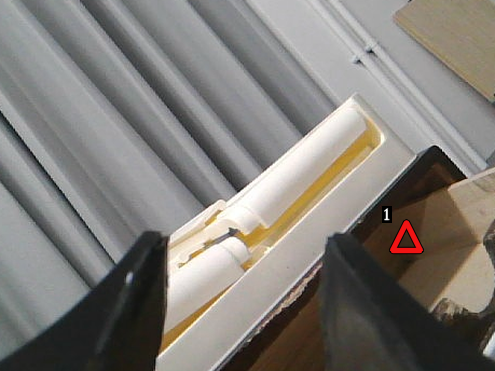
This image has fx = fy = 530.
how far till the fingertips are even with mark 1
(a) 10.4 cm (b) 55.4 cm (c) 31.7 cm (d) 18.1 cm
(c) 31.7 cm
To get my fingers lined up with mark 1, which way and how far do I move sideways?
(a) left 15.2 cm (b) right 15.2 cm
(b) right 15.2 cm
